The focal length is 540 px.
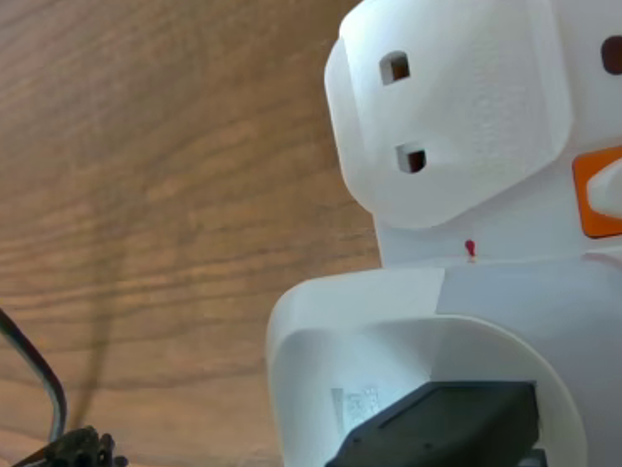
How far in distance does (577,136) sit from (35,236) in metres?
0.215

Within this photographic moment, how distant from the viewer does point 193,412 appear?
19.4cm

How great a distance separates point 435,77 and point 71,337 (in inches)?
7.42

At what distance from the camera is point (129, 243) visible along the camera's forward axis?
8.01 inches

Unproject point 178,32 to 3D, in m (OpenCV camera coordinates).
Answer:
(-0.042, -0.064, 0.180)

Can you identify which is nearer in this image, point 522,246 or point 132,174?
point 522,246

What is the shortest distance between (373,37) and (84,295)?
16.3cm

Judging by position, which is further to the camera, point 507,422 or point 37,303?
point 37,303

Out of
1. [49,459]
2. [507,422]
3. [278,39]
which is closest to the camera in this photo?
[507,422]

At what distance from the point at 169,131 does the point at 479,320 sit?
0.139 m

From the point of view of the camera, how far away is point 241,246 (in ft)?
0.573

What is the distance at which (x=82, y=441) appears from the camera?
90 mm

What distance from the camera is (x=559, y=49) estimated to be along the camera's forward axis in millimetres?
92

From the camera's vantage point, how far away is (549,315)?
0.073 meters

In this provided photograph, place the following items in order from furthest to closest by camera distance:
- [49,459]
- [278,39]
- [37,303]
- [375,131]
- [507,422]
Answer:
[37,303], [278,39], [375,131], [49,459], [507,422]

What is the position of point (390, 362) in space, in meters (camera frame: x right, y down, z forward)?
(0.012, 0.020, 0.082)

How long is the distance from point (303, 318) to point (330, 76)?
0.176ft

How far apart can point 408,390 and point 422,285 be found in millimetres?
16

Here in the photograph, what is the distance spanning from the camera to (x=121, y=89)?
198mm

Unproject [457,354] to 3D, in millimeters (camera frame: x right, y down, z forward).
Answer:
(21, 17, 76)

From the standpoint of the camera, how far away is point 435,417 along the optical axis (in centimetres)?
6.3

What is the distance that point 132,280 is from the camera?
204 mm

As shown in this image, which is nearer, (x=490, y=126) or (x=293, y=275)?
(x=490, y=126)
